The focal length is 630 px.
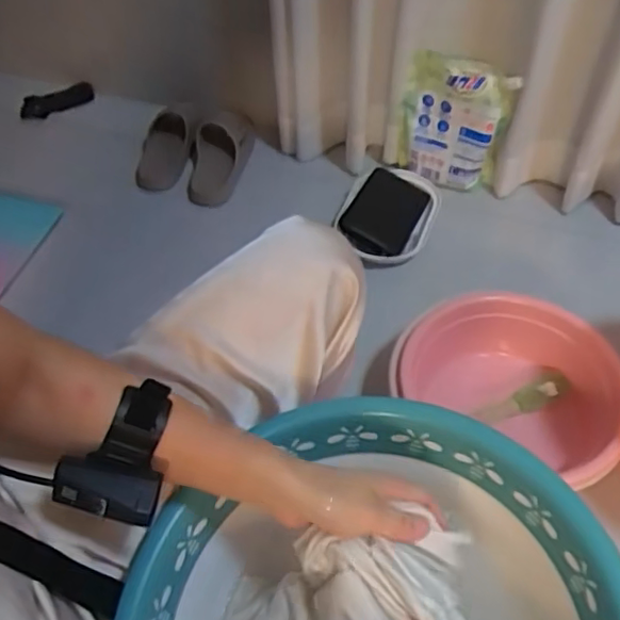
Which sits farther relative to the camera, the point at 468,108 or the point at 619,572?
the point at 468,108

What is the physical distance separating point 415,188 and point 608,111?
0.394m

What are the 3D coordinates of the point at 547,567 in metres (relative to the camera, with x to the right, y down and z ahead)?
(0.210, 0.228, 0.558)

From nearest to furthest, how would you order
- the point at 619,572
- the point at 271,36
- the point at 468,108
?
the point at 619,572 → the point at 468,108 → the point at 271,36

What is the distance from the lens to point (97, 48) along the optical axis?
145.7 centimetres

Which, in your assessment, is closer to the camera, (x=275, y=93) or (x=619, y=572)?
(x=619, y=572)

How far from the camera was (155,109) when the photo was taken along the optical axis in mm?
1513

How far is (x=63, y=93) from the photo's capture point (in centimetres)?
151.2

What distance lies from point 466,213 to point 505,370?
36.4cm

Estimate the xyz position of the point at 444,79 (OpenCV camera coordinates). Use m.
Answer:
(0.244, -0.418, 1.141)

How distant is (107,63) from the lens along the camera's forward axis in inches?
58.12

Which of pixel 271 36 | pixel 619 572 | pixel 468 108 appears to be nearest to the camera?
pixel 619 572

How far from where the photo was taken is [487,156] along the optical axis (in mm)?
1214

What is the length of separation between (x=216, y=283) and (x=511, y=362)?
0.618m

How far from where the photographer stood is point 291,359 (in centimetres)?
55.0

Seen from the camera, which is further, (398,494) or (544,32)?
(544,32)

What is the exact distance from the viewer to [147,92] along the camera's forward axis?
59.13 inches

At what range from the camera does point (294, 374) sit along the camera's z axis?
1.837ft

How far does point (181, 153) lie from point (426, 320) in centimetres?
70.5

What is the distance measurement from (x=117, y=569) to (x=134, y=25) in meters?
1.246

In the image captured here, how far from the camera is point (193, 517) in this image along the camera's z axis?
0.519m

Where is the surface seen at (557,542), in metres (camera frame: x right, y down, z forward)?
(0.197, 0.186, 0.502)

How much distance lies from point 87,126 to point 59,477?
4.031 feet
